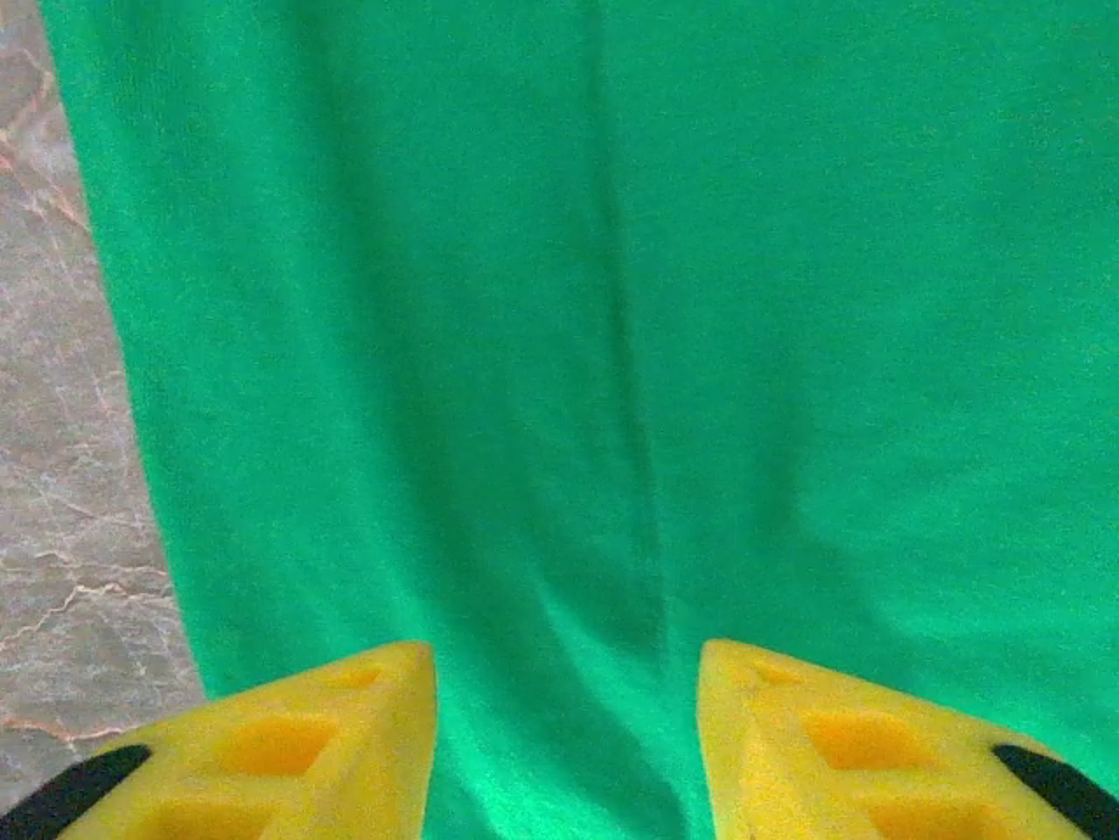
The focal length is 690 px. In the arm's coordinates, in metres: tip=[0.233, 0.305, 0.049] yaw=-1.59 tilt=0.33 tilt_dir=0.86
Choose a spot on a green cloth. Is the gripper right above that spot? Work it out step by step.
Green cloth: at (572, 340)
Where the gripper would land: (608, 579)
Error right in the image ≈ -0.007 m
Error up in the image ≈ 0.041 m
Image right, in the arm's axes = (cos(yaw), sin(yaw)) = (cos(-1.59), sin(-1.59)) = (-0.019, -1.000)
Image up, in the arm's axes = (-sin(yaw), cos(yaw)) = (1.000, -0.019)
Move = error right × image right + error up × image up = -0.007 × (-0.019, -1.000) + 0.041 × (1.000, -0.019) = (0.041, 0.006) m
Target = tip + move = (0.233, 0.305) + (0.041, 0.006) = (0.274, 0.311) m
Length of the move = √(0.041² + 0.006²) = 0.041 m
Lined up (within 0.02 m)? 0.041 ≥ 0.02, so no
